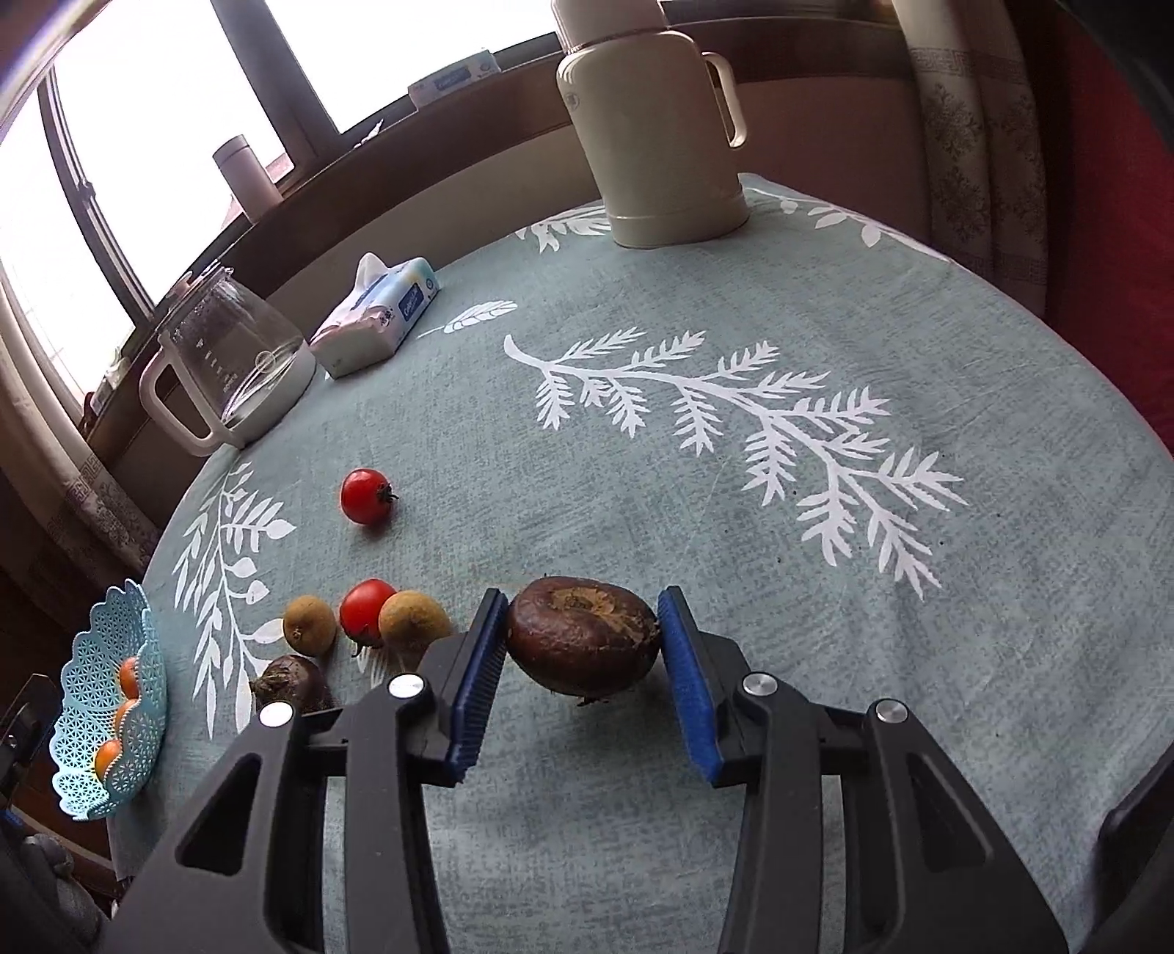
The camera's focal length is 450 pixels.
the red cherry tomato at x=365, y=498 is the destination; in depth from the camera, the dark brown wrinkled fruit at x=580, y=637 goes farther
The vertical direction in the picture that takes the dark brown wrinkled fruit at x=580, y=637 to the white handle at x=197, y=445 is up.
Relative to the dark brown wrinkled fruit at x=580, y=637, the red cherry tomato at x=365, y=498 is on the left in the image.
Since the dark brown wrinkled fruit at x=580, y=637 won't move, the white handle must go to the right in the image to meet it.
